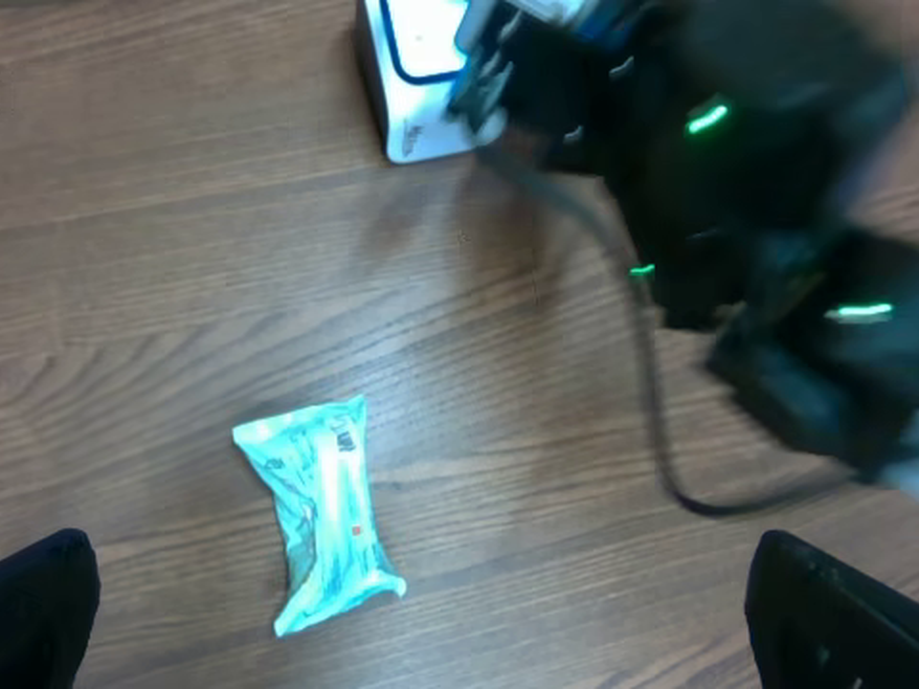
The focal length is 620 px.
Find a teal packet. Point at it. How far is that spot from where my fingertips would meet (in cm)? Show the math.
Where the fingertips would meet: pixel (406, 566), depth ≈ 9.5 cm
Teal packet: pixel (305, 446), depth ≈ 37.8 cm
Ahead = object depth - fingertip depth = 37.8 - 9.5 = 28.3 cm
Right of the fingertips ≈ -6.4 cm
Down from the fingertips ≈ 2.7 cm
Total distance = √(ahead² + right² + down²) = √(28.3² + (-6.4)² + 2.7²) = 29.1 cm
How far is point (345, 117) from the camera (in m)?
0.46
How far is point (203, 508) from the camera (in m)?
0.39
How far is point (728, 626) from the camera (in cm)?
42.5
